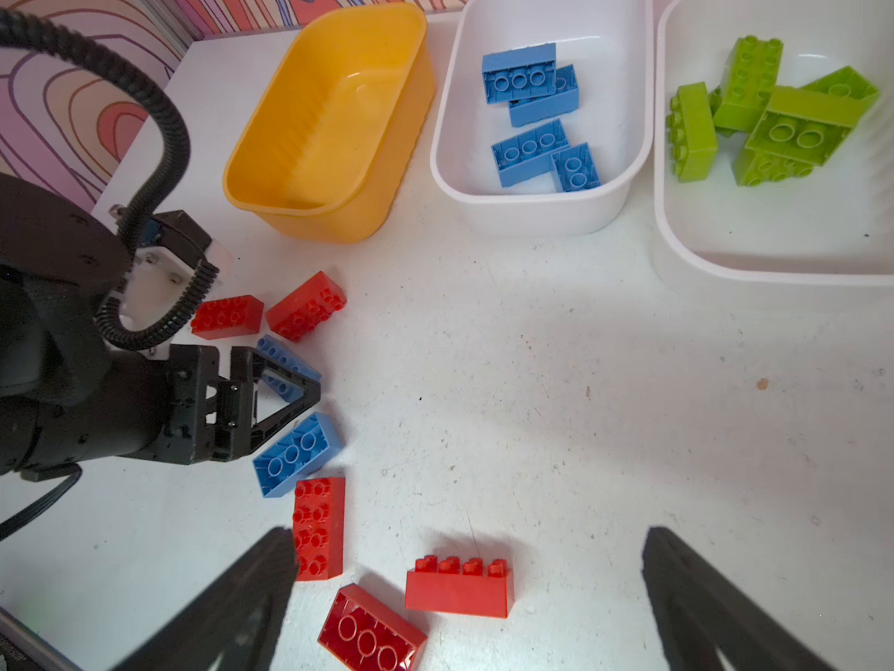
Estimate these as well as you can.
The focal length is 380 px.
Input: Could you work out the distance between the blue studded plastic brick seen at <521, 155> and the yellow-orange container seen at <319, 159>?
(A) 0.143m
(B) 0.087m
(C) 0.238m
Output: C
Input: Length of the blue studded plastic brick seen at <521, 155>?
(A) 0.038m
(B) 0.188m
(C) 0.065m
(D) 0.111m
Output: C
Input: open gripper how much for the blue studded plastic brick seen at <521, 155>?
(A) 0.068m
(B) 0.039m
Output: B
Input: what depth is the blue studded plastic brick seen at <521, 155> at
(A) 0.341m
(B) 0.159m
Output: A
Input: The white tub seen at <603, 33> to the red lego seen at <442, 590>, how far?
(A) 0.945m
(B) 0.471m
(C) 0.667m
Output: B
